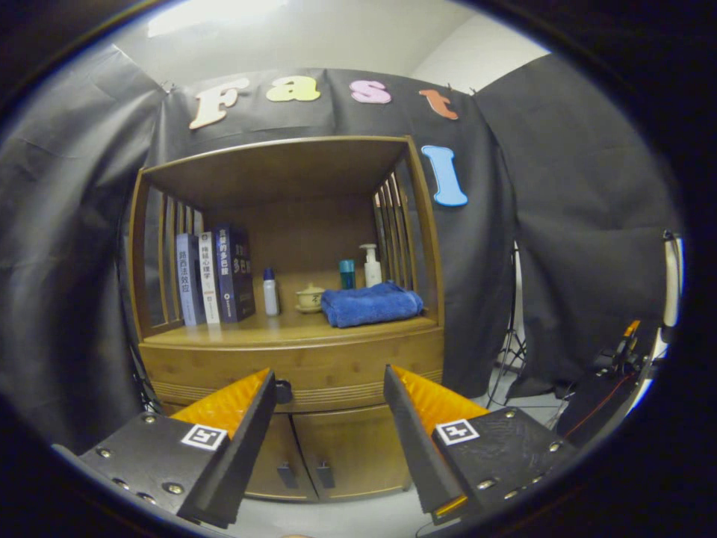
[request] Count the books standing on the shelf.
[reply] Three books
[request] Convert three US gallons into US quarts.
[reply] 12 quarts
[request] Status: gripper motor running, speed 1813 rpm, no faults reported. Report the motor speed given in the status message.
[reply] The motor speed is 1813 rpm.
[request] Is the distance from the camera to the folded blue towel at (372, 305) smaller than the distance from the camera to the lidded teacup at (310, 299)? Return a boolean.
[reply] True
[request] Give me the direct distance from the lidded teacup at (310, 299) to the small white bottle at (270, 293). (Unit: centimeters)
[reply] The distance is about 10.6 centimeters.
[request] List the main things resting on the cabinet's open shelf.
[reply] Books, bottles, a lidded cup, a blue towel
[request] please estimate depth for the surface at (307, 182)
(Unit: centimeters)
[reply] The surface at (307, 182) sits about 58.8 centimeters away.
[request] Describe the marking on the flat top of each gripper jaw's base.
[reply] A black-and-white square marker
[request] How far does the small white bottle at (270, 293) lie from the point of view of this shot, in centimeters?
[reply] Roughly 59.4 centimeters.
